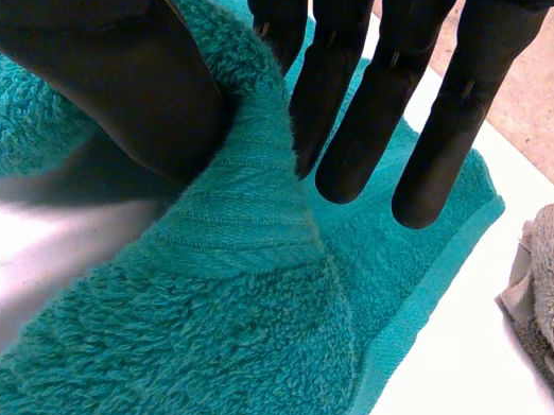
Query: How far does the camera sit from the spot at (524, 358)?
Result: Roughly 236 mm from the viewpoint.
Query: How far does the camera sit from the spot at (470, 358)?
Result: Roughly 214 mm from the viewpoint.
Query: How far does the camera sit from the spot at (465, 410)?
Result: Roughly 190 mm from the viewpoint.
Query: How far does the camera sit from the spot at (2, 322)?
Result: Roughly 121 mm from the viewpoint.
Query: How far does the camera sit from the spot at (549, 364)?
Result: Roughly 227 mm from the viewpoint.
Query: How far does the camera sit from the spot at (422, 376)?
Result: Roughly 188 mm from the viewpoint.
